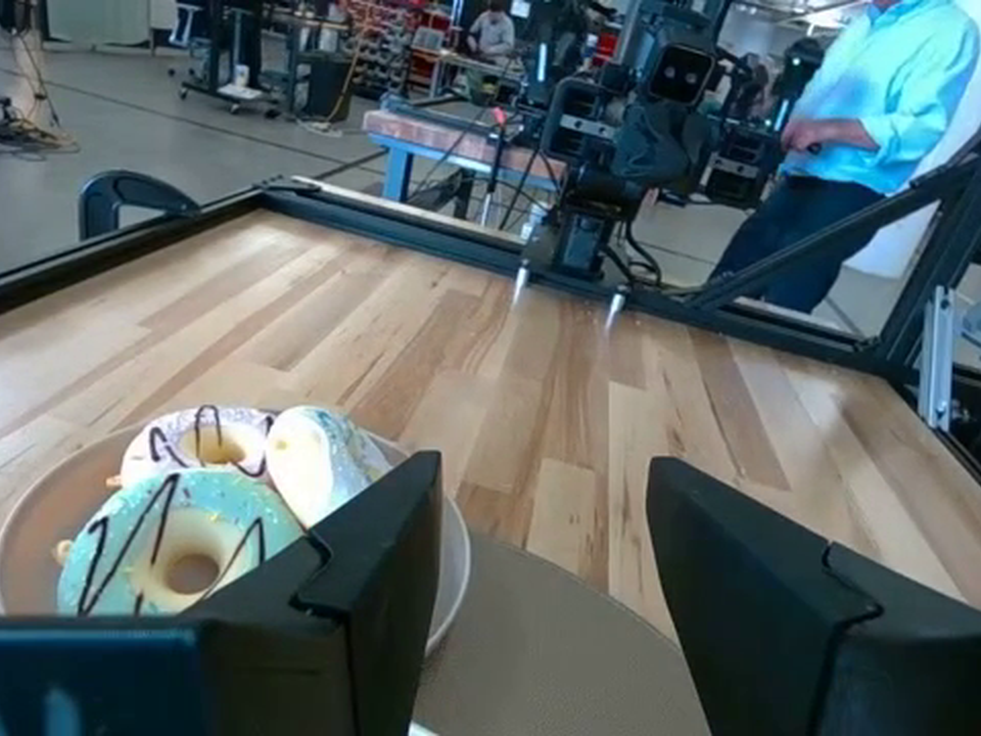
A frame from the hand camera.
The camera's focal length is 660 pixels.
Q: How far ahead, along the approach direction, is the beige plate @ (60,501) from the gripper fingers? [m]
A: Roughly 0.143 m ahead of the tips.
Q: How far must the end effector travel sideways and vertically to aim directly at the mini green donut @ (205,518)? [m]
A: 0.118 m to the left and 0.077 m down to line up with the mini green donut @ (205,518).
Q: gripper cam: up or down to line up with the beige plate @ (60,501)?
A: Down, in the camera frame.
Q: gripper pushed 0.2 m where it points... still short of the mini green donut @ (205,518)?
A: No
Q: Find the left/right offset of the beige plate @ (60,501) relative to the tips of the gripper. [m]
A: Roughly 0.195 m to the left for the beige plate @ (60,501).
